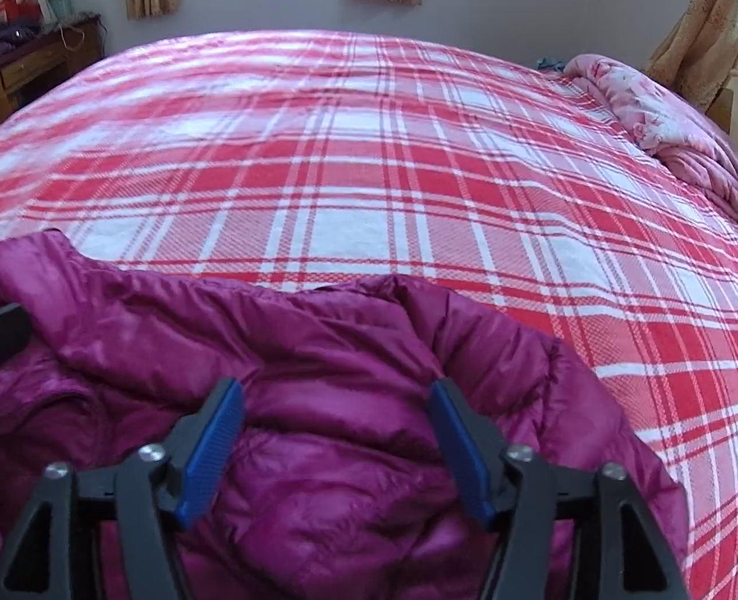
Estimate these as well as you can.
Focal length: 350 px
The range from the camera to point x=586, y=441 is 4.1 inches.
The range from the camera to point x=548, y=118 is 17.0 inches.
The range from the camera to point x=247, y=171 is 9.1 inches.
The range from the camera to point x=444, y=27 is 51.0 inches.
The range from the camera to point x=59, y=318 is 4.3 inches.
The range from the camera to point x=320, y=447 is 4.2 inches.
